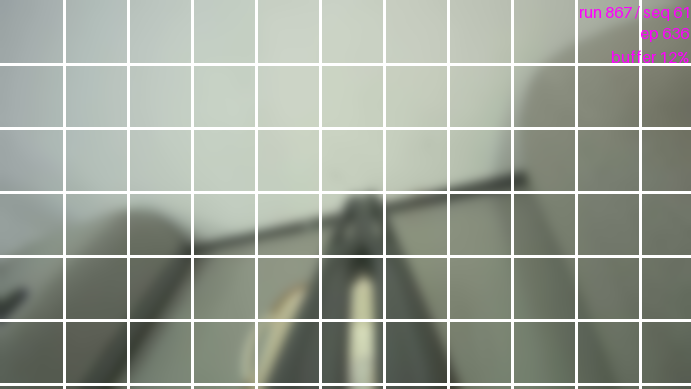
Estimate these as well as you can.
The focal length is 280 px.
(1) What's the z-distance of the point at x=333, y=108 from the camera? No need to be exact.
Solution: Roughly 60 centimeters.
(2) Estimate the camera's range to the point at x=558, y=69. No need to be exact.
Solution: Roughly 35 centimeters.
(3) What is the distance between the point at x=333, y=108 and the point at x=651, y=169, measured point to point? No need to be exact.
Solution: Roughly 51 centimeters.
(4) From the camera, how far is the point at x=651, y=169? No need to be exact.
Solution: Roughly 20 centimeters.
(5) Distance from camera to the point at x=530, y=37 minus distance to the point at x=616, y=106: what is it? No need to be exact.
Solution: Roughly 18 centimeters.
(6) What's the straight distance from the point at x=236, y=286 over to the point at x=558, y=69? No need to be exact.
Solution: Roughly 95 centimeters.
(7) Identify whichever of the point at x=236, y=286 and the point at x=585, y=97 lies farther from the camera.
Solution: The point at x=236, y=286.
